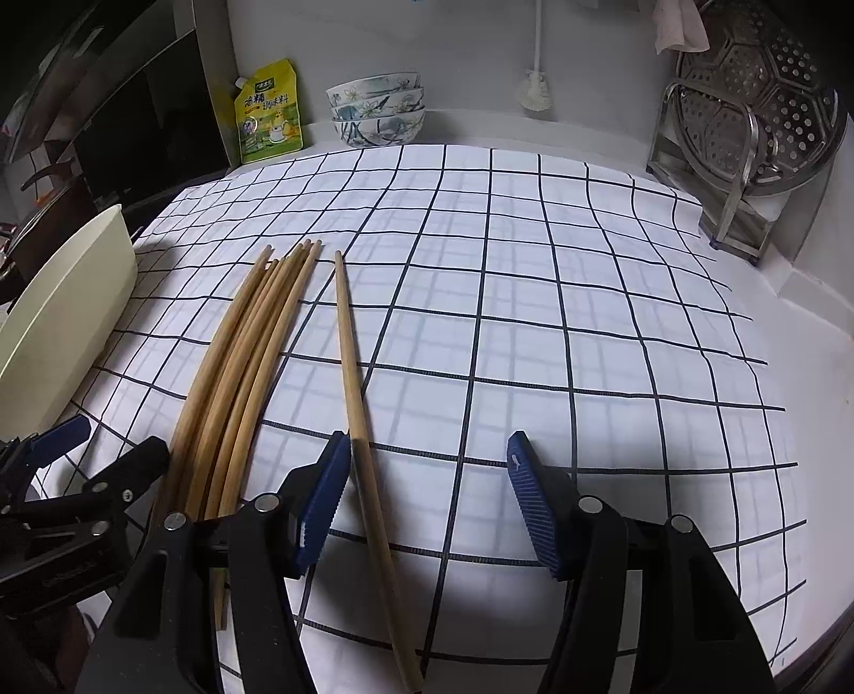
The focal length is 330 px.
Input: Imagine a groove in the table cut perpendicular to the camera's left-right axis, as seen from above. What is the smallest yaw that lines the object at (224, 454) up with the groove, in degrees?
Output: 27
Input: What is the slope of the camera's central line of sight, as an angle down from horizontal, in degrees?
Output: 51
